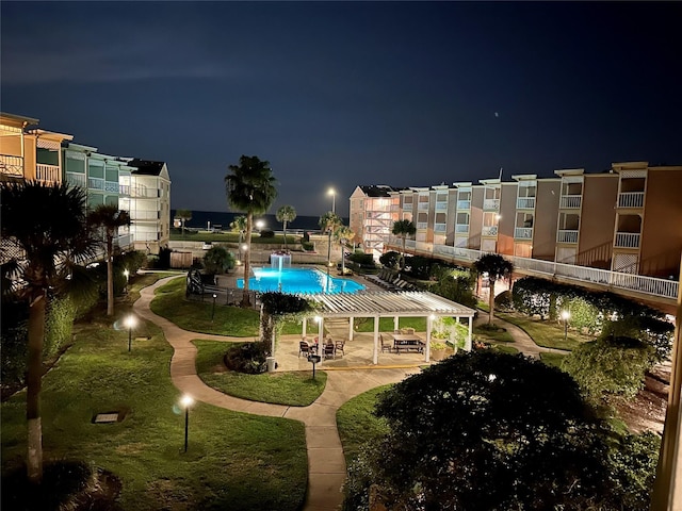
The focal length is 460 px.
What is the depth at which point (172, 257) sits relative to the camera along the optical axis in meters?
45.5

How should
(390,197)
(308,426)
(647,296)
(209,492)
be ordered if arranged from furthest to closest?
(390,197)
(647,296)
(308,426)
(209,492)

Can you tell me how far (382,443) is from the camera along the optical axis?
700 cm

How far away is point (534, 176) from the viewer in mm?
36531

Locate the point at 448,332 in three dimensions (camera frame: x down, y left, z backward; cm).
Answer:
(376, -522, -2220)

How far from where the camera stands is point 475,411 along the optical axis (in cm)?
620

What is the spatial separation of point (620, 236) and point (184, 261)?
37.5m

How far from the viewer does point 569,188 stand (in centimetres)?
3378

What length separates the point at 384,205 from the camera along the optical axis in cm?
6762

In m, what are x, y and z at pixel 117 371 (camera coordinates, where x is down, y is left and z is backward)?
(4.38, 8.46, -17.27)

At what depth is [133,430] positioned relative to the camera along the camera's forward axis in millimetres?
12797

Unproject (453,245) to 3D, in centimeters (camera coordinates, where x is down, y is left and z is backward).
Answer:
(-106, -1178, -4775)

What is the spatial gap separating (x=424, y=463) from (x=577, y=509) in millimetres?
1794

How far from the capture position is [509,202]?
130ft

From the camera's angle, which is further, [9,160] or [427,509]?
[9,160]

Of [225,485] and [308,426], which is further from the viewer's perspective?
[308,426]

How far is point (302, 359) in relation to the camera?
19969mm

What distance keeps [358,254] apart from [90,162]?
29.4m

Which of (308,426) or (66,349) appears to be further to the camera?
(66,349)

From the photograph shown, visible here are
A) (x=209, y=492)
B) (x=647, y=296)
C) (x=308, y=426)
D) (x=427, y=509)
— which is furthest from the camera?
(x=647, y=296)

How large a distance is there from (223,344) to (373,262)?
3296 cm

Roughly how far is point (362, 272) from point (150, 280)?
20.6 m

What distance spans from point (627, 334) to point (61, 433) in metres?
21.0
